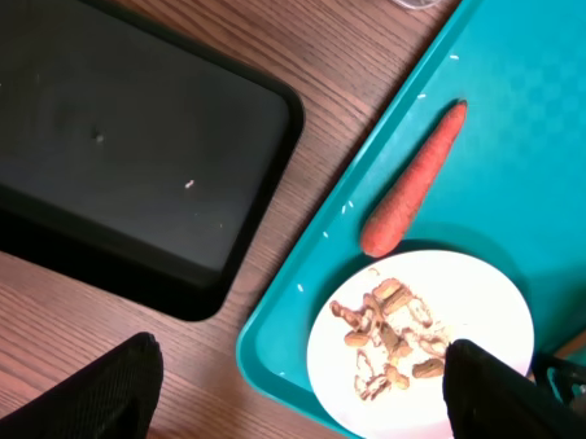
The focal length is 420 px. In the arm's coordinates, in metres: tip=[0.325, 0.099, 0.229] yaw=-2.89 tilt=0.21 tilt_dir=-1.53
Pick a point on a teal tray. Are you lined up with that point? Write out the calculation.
Teal tray: at (572, 197)
Where the gripper would land: (290, 173)
Gap right in the picture ≈ 0.224 m
Gap up in the picture ≈ -0.018 m
Picture right, in the arm's axes = (cos(yaw), sin(yaw)) = (cos(-2.89), sin(-2.89)) = (-0.969, -0.249)
Picture up, in the arm's axes = (-sin(yaw), cos(yaw)) = (0.249, -0.969)
Move = gap right × picture right + gap up × picture up = 0.224 × (-0.969, -0.249) + (-0.018) × (0.249, -0.969) = (-0.222, -0.038) m
Target = tip + move = (0.325, 0.099) + (-0.222, -0.038) = (0.103, 0.061) m
Distance to move = √((-0.222)² + (-0.038)²) = 0.225 m
Lined up (within 0.02 m)? 0.225 ≥ 0.02, so no
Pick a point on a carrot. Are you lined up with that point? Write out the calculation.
Carrot: at (388, 223)
Where the gripper would land: (290, 173)
Gap right in the picture ≈ 0.071 m
Gap up in the picture ≈ -0.032 m
Picture right, in the arm's axes = (cos(yaw), sin(yaw)) = (cos(-2.89), sin(-2.89)) = (-0.969, -0.249)
Picture up, in the arm's axes = (-sin(yaw), cos(yaw)) = (0.249, -0.969)
Move = gap right × picture right + gap up × picture up = 0.071 × (-0.969, -0.249) + (-0.032) × (0.249, -0.969) = (-0.077, 0.013) m
Target = tip + move = (0.325, 0.099) + (-0.077, 0.013) = (0.248, 0.112) m
Distance to move = √((-0.077)² + 0.013²) = 0.078 m
Lined up (within 0.02 m)? 0.078 ≥ 0.02, so no
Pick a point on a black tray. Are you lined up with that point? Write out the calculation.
Black tray: at (93, 149)
Where the gripper would land: (290, 173)
Gap right in the picture ≈ -0.146 m
Gap up in the picture ≈ 0.019 m
Picture right, in the arm's axes = (cos(yaw), sin(yaw)) = (cos(-2.89), sin(-2.89)) = (-0.969, -0.249)
Picture up, in the arm's axes = (-sin(yaw), cos(yaw)) = (0.249, -0.969)
Move = gap right × picture right + gap up × picture up = -0.146 × (-0.969, -0.249) + 0.019 × (0.249, -0.969) = (0.146, 0.018) m
Target = tip + move = (0.325, 0.099) + (0.146, 0.018) = (0.471, 0.117) m
Distance to move = √(0.146² + 0.018²) = 0.147 m
Lined up (within 0.02 m)? 0.147 ≥ 0.02, so no
